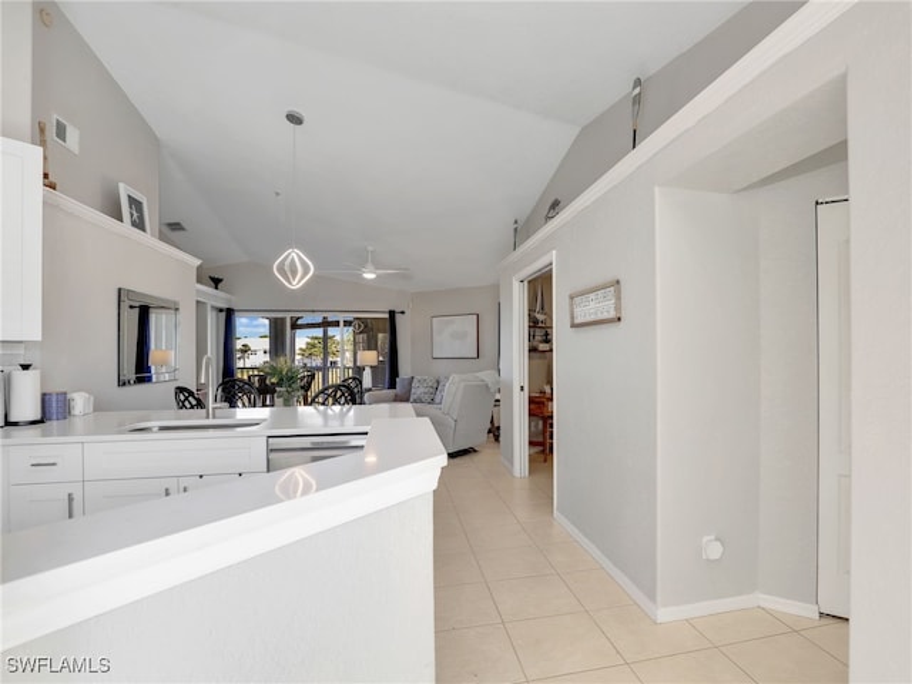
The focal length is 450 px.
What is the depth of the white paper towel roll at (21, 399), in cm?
226.2
